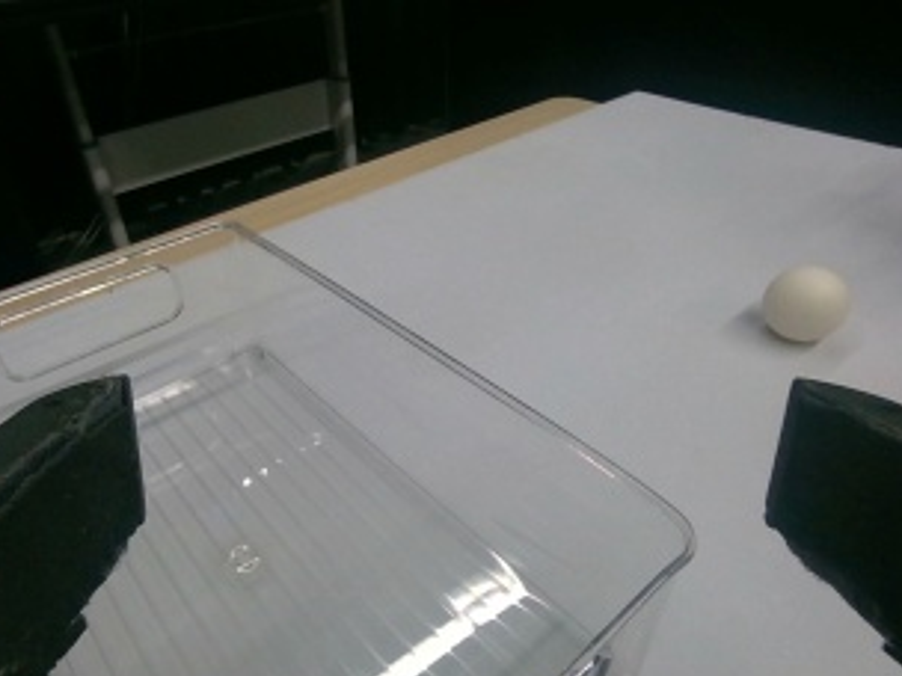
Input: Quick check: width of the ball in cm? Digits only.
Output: 4.3
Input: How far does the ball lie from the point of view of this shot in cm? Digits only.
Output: 33.0
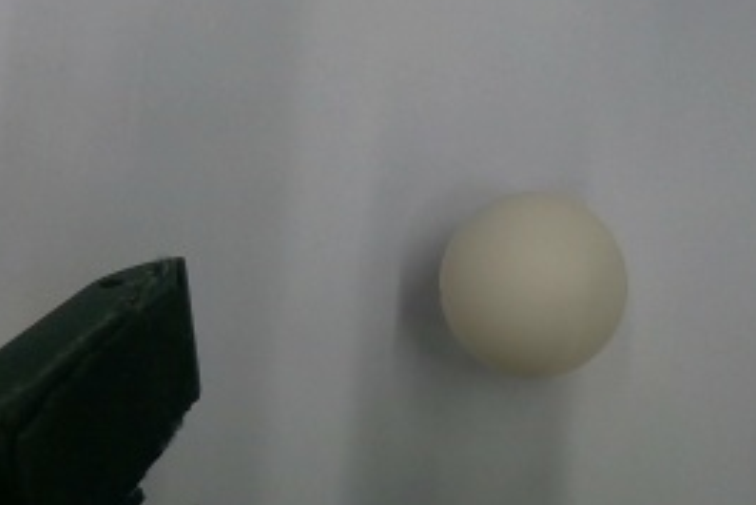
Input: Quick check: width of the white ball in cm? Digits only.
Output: 3.9
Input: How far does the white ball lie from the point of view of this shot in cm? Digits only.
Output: 12.2
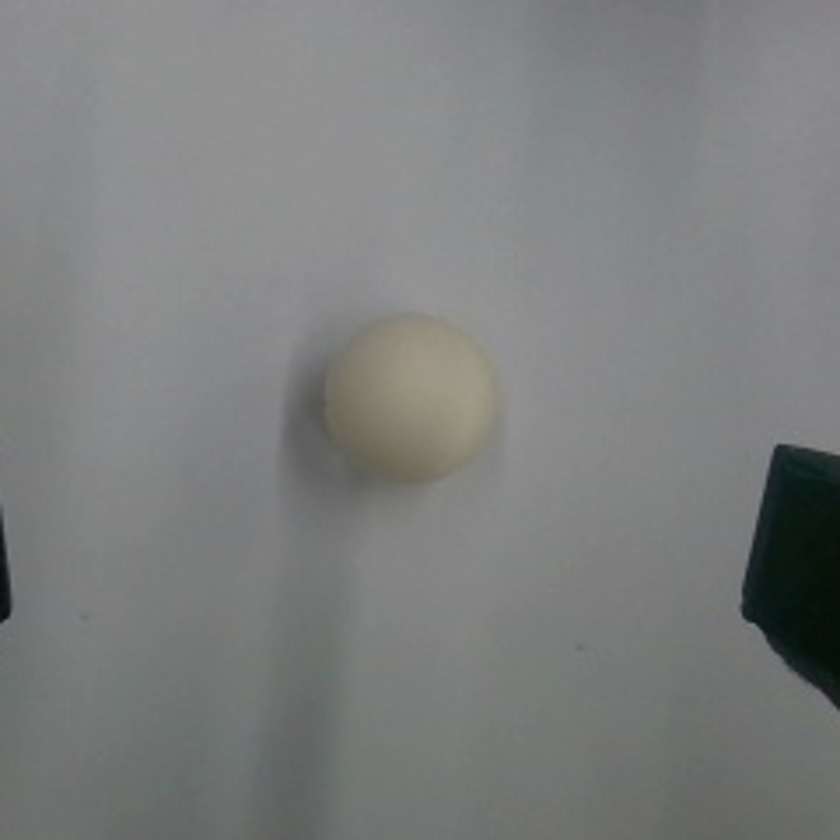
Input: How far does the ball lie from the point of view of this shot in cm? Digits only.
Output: 16.7
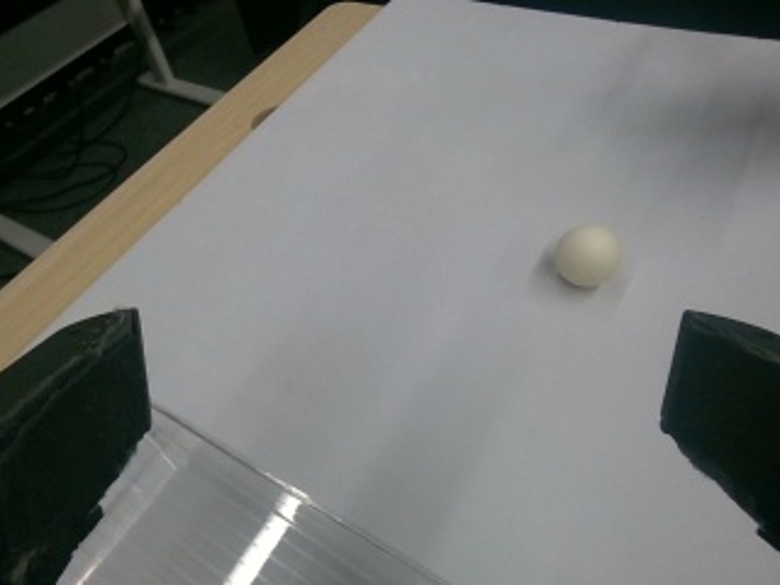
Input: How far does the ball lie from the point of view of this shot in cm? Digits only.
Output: 32.7
